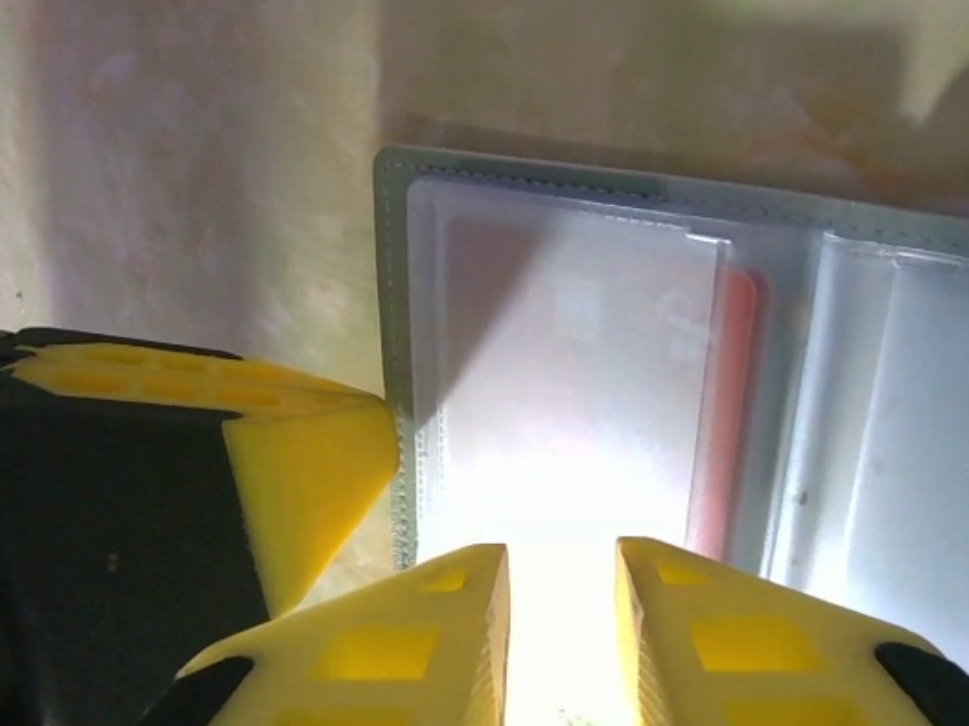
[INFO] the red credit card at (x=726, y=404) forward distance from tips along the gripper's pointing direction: 1.8 cm
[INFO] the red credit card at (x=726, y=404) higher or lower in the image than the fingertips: Higher
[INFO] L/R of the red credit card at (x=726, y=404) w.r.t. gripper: Right
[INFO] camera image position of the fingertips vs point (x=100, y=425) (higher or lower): Lower
